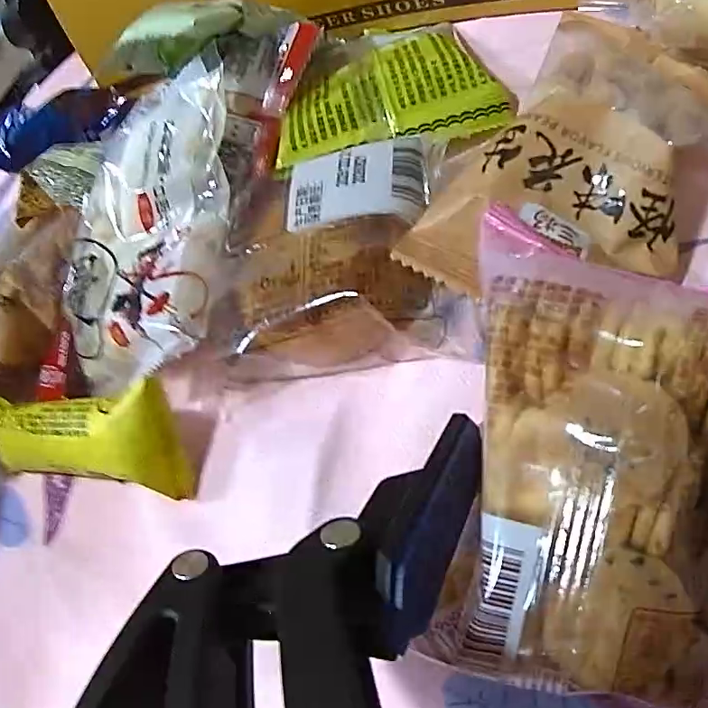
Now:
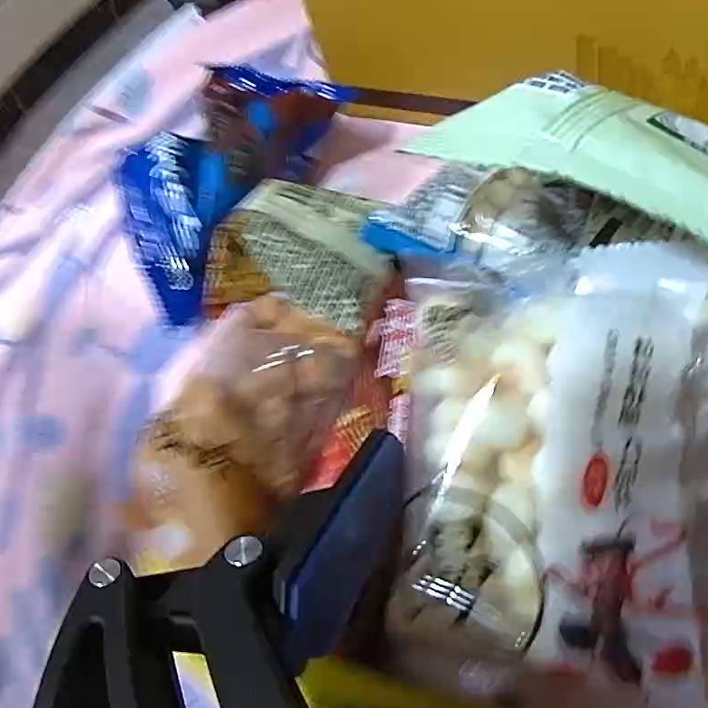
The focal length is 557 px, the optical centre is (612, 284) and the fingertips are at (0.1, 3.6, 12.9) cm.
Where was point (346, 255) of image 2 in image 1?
[86, 169]
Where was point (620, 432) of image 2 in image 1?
[155, 177]
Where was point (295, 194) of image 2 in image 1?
[66, 147]
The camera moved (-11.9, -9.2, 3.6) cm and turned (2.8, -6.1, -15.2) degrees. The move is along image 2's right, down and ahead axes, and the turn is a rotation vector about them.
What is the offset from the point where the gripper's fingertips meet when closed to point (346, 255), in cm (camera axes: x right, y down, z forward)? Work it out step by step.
In image 1: (86, 169)
Lens distortion: too large to triangulate
Estimated depth: about 15.3 cm
Right of the camera: about -8.0 cm
Down from the camera: about -0.9 cm
From the fingertips = (right, down, depth) - fingertips = (-8.0, -0.9, 15.3) - (0.1, 3.6, 12.9) = (-8.1, -4.5, 2.4) cm
Between the fingers? no
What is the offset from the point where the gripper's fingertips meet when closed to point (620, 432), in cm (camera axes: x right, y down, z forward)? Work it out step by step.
In image 1: (155, 177)
Lens distortion: too large to triangulate
Estimated depth: about 10.9 cm
Right of the camera = (x - centre x) * depth / focal length = (620 - 612) * 10.9 / 557 = 0.2 cm
Down from the camera = (y - centre y) * depth / focal length = (432 - 284) * 10.9 / 557 = 2.9 cm
From the fingertips = (right, down, depth) - fingertips = (0.2, 2.9, 10.9) - (0.1, 3.6, 12.9) = (0.1, -0.7, -2.0) cm
Between the fingers? maybe
